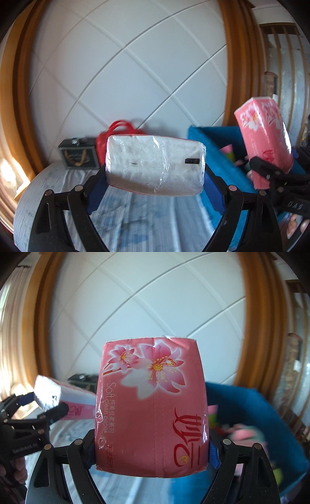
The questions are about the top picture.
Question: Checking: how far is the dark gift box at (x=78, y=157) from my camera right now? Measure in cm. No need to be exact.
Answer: 59 cm.

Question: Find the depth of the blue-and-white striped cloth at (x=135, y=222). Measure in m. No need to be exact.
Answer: 0.38 m.

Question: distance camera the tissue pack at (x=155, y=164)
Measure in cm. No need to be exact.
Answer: 9 cm.

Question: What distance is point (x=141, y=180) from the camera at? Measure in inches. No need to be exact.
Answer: 4 in.

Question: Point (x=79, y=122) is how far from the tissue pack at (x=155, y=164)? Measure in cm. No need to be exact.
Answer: 76 cm.

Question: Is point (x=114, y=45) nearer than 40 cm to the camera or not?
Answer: No.

